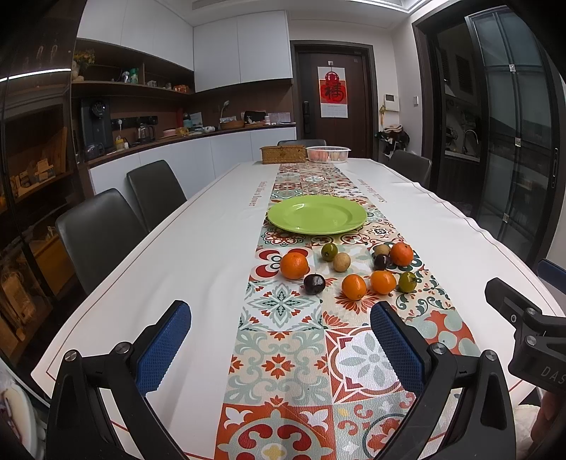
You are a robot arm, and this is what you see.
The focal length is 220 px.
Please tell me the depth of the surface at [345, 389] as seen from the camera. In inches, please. Around 6.3in
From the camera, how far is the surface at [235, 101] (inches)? Around 79.8in
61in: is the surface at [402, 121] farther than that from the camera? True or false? True
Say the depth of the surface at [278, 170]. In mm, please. Around 1020mm
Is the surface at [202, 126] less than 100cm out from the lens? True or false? False
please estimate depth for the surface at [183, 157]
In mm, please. Around 1490mm
